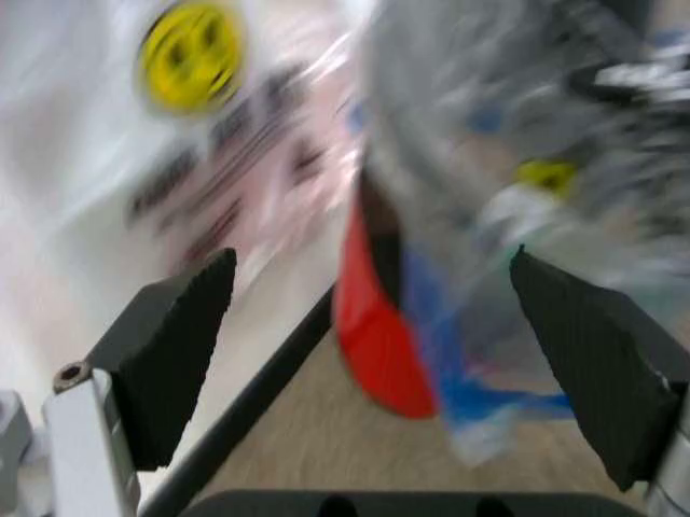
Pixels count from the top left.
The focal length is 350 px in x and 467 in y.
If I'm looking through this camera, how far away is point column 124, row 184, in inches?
Depth: 10.7 in.
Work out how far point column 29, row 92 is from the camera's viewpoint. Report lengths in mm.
217 mm, roughly.
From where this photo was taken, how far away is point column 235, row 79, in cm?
Point column 235, row 79 sits about 33.9 cm away.
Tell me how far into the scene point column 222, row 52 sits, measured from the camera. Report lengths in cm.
I'd say 32.5 cm.
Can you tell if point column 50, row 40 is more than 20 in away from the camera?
Nope
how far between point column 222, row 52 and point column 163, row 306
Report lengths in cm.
They're about 29.0 cm apart.
